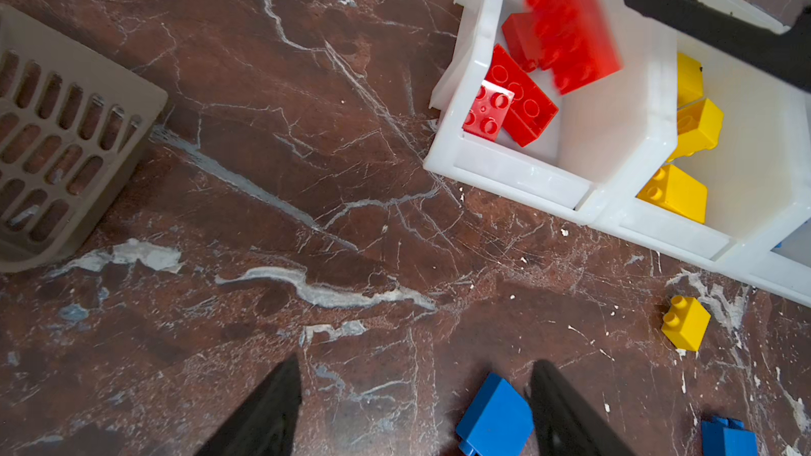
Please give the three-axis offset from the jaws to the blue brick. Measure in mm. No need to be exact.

49 millimetres to the right; 116 millimetres down; 57 millimetres forward.

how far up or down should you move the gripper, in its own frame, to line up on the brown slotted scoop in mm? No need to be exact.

27 millimetres up.

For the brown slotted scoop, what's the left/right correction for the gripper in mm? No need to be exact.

196 millimetres to the left.

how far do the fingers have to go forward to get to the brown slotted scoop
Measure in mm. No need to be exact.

Around 104 millimetres.

